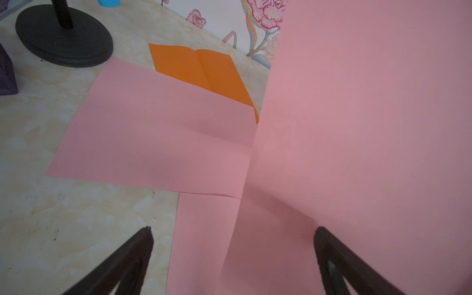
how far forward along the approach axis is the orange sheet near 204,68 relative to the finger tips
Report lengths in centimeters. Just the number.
35.7
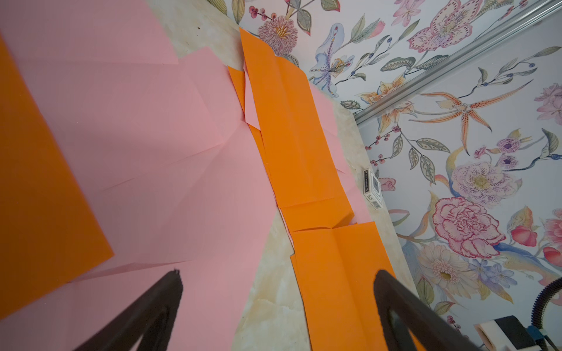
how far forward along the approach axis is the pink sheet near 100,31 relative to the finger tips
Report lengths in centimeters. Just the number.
15.9
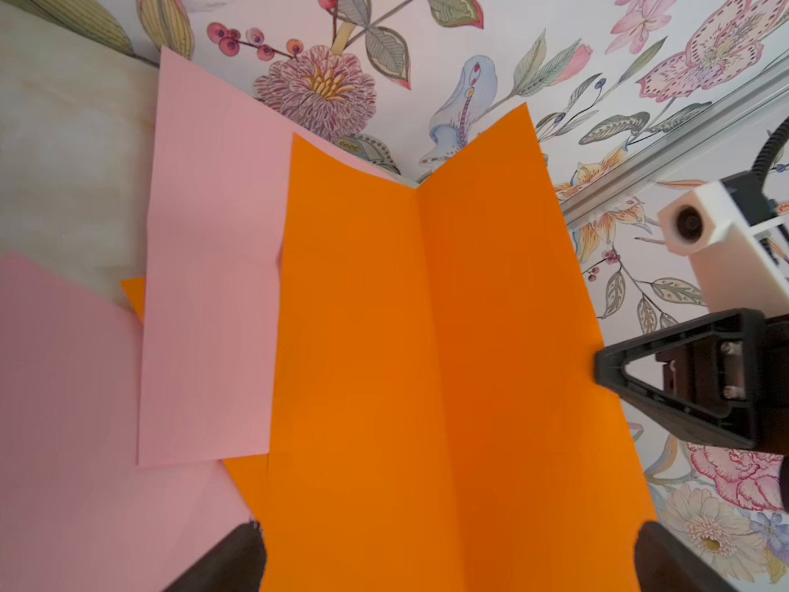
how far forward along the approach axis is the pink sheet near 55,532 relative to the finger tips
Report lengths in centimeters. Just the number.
2.1
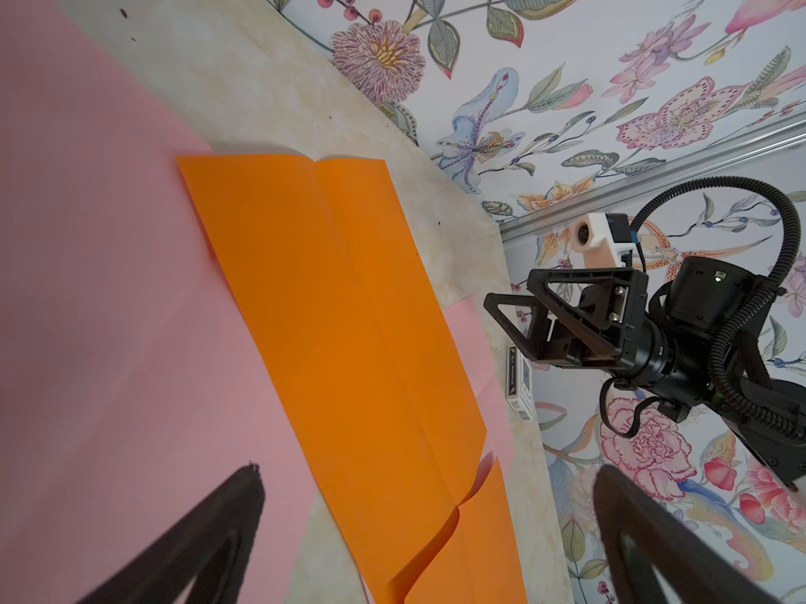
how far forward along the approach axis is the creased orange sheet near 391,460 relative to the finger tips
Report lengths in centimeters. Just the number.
10.0
